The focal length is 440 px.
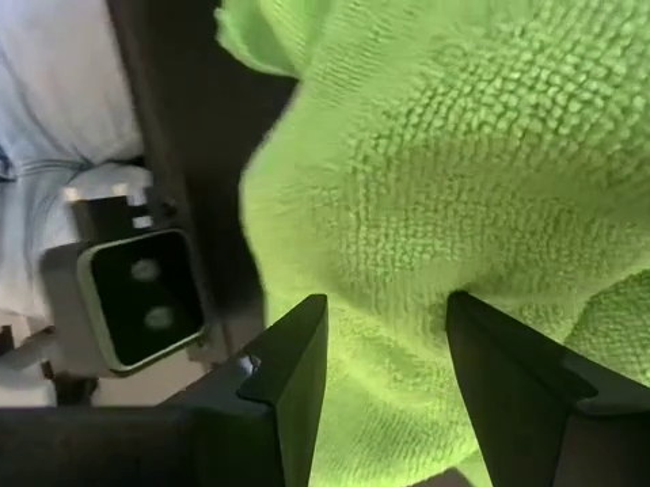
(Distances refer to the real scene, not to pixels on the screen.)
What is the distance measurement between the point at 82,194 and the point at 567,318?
162mm

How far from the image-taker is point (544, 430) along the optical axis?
6.4cm

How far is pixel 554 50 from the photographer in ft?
0.234

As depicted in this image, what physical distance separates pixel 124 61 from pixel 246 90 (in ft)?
0.203

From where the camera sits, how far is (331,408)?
0.118m

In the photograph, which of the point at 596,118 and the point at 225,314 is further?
the point at 225,314

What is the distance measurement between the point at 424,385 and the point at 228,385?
5.9 centimetres

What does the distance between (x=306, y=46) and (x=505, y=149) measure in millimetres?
72

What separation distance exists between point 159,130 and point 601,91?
0.164 meters

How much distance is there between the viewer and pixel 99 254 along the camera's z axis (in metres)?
0.151

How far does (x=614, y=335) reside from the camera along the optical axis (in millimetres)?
86

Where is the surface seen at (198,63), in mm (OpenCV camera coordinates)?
(-47, -69, 171)

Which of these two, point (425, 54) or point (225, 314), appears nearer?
point (425, 54)

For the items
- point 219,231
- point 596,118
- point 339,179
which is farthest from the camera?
point 219,231

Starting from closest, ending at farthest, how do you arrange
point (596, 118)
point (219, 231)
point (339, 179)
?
point (596, 118) < point (339, 179) < point (219, 231)

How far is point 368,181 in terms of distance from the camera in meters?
0.090

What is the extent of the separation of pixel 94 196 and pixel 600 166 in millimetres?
163

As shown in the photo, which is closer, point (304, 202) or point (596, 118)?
point (596, 118)

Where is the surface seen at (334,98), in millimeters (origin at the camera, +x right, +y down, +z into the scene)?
(2, -33, 102)

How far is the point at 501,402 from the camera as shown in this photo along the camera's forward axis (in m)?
0.079

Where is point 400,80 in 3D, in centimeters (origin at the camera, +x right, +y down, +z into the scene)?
(1.6, -3.3, 8.9)

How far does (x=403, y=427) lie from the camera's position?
0.112 metres

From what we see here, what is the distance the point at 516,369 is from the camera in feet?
0.236
